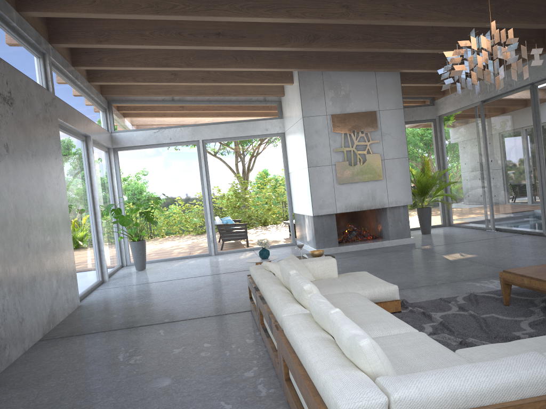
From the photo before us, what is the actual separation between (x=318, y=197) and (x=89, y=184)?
167 inches

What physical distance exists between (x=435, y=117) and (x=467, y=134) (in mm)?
1335

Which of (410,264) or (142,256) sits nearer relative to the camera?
(410,264)

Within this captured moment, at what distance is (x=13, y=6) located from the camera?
547cm

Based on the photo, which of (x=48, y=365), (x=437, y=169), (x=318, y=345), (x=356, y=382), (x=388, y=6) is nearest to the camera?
(x=356, y=382)

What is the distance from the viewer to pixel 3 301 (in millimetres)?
4354

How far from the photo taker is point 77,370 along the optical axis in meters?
3.99

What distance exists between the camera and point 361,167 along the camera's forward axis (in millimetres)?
9202

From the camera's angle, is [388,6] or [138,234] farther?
[138,234]

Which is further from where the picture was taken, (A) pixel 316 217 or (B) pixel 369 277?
(A) pixel 316 217

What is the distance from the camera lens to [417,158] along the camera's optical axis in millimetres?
11664

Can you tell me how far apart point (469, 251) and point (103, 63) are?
6.85 metres

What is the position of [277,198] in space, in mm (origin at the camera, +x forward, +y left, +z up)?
(11187, -107, 132)

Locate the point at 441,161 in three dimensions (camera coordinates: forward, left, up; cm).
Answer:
(1169, -417, 107)

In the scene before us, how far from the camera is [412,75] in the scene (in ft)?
32.4

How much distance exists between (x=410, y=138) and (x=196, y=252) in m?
5.88

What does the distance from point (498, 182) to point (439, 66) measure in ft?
9.13

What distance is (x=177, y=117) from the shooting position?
10.8m

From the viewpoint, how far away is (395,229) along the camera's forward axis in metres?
9.49

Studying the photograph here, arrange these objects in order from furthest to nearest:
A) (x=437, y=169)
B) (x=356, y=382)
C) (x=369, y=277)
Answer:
(x=437, y=169) > (x=369, y=277) > (x=356, y=382)

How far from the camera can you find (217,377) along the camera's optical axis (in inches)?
137

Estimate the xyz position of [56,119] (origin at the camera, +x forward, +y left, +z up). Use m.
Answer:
(6.61, 3.03, 1.20)

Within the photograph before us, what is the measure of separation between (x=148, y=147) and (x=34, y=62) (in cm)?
452
